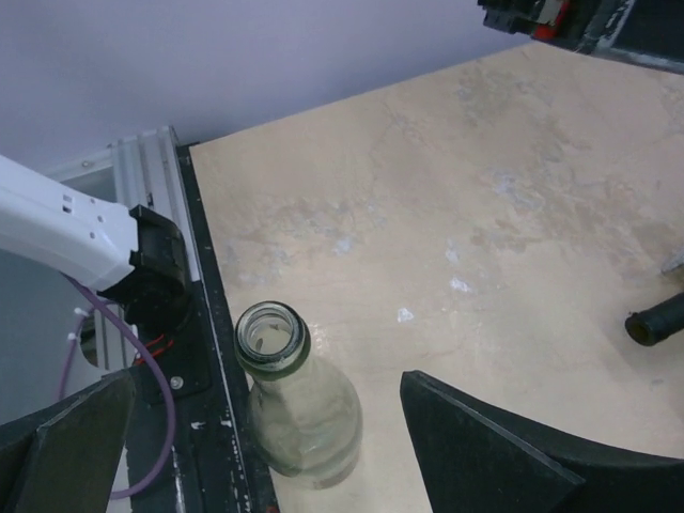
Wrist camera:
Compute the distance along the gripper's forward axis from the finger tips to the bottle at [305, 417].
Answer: 46 mm
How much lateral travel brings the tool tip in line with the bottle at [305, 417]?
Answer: Right by 20 mm
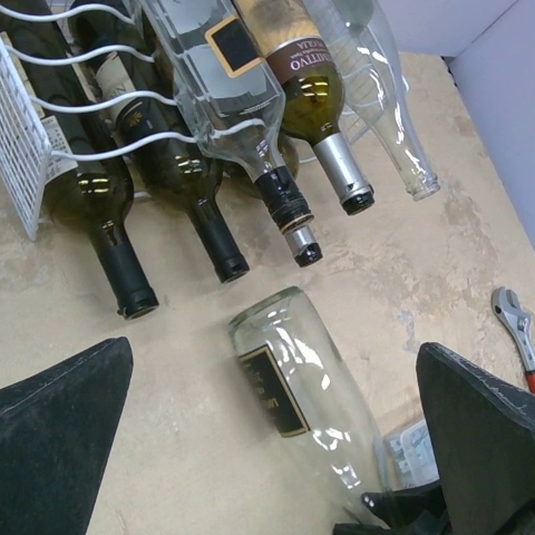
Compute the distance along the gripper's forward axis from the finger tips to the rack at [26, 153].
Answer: 192 mm
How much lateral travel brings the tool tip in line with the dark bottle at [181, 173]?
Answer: Left by 94 mm
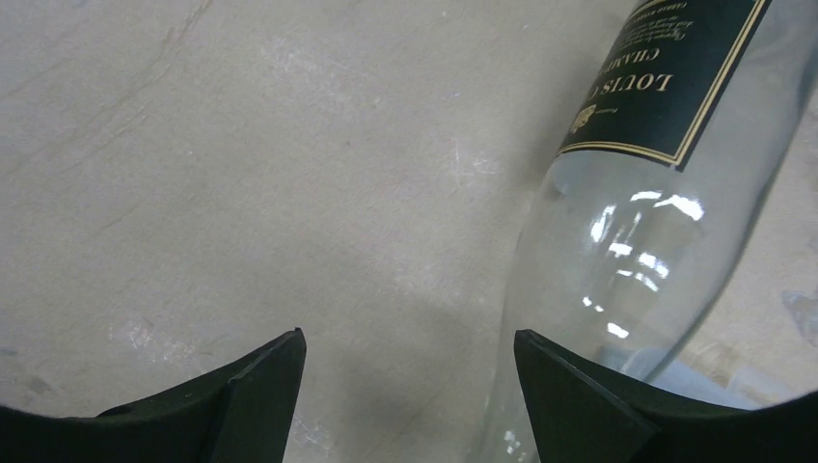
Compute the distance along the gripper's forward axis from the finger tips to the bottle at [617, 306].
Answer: 50 mm
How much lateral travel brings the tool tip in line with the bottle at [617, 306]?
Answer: Right by 107 mm
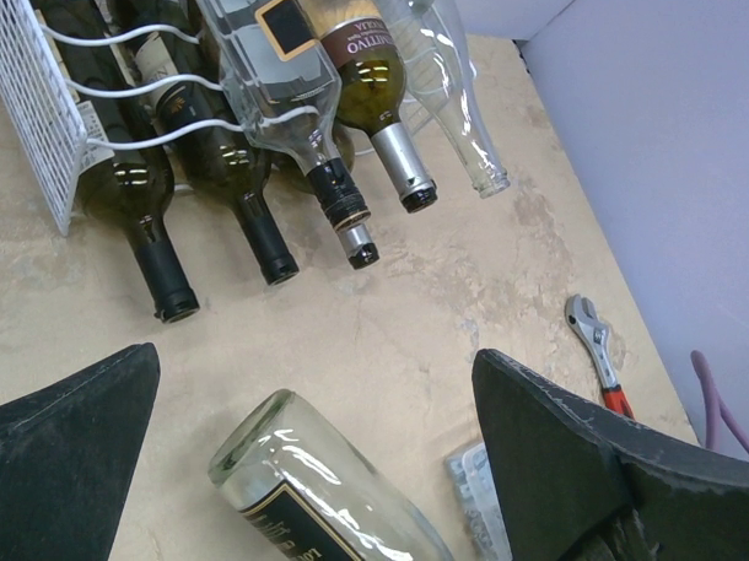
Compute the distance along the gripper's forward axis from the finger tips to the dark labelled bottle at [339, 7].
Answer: 333 mm
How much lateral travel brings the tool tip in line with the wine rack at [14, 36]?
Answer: Left by 196 mm
